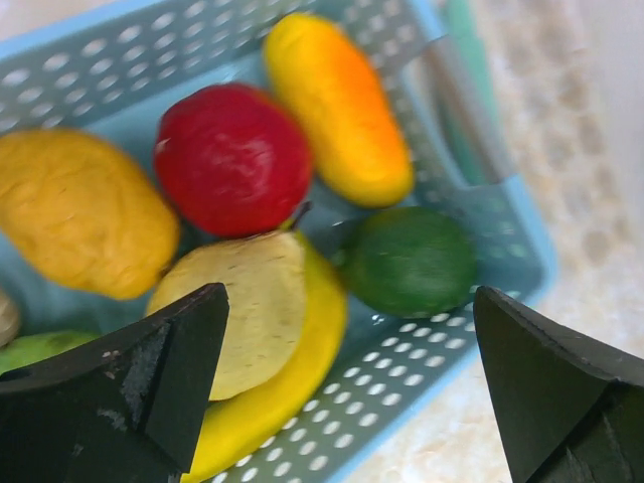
Query: The surface at 456,68 and the surface at 219,68: how much farther off is the second one? [millimetres] Format: JSON
Result: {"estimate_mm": 45}
Query: Who's farther from the camera here, the surface at 281,133 or the surface at 403,165? Format: JSON
Result: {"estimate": "surface at 403,165"}
Query: please estimate depth for the surface at 242,260
[millimetres] Format: JSON
Result: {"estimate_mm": 198}
Query: Please tell me the depth of the surface at 330,382 as seen from the camera. [millimetres] Format: JSON
Result: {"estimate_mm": 251}
Query: Is the surface at 266,238 nearer than 90 mm to the camera or not? Format: JSON
Result: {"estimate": false}
Query: What is the distance between the surface at 266,238 and the surface at 330,382, measured point to point? [millimetres] Format: JSON
Result: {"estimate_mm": 98}
Query: Now find how far the surface at 219,68 is from the surface at 242,260. [millimetres] Format: JSON
Result: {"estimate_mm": 128}
